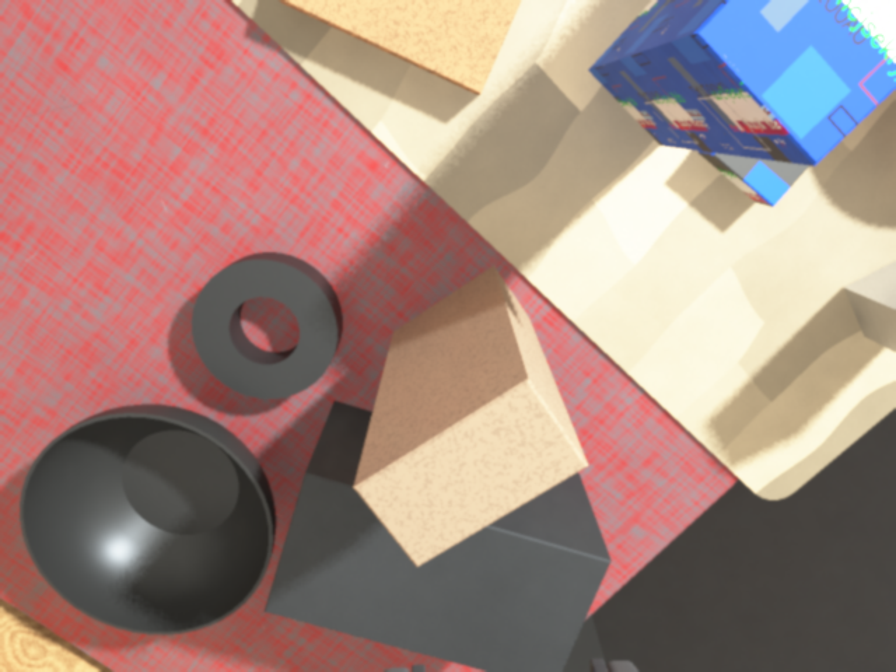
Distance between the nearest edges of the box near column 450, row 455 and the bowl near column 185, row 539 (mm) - 79 mm
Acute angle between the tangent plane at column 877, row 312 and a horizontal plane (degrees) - 90°
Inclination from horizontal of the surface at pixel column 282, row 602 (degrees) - 0°
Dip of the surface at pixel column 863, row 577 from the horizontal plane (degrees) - 90°
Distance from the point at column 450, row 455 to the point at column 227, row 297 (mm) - 169 mm
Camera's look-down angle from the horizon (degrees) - 73°
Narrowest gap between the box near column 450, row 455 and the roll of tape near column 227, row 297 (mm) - 24 mm
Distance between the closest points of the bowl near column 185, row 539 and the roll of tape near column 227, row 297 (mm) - 16 mm
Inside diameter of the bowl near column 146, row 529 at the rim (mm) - 110 mm
